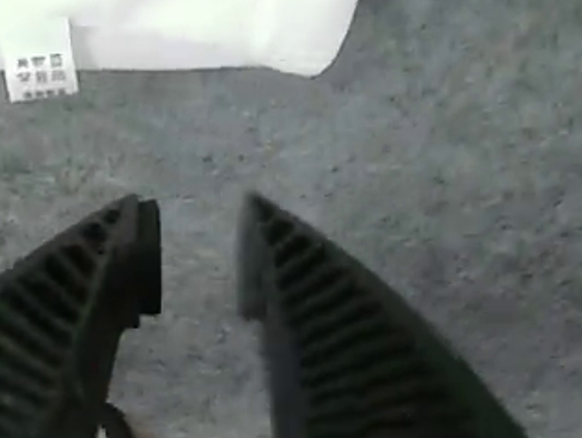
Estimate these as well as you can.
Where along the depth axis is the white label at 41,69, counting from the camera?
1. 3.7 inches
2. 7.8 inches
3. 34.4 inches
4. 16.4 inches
2.
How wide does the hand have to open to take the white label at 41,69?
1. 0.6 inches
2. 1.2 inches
1.
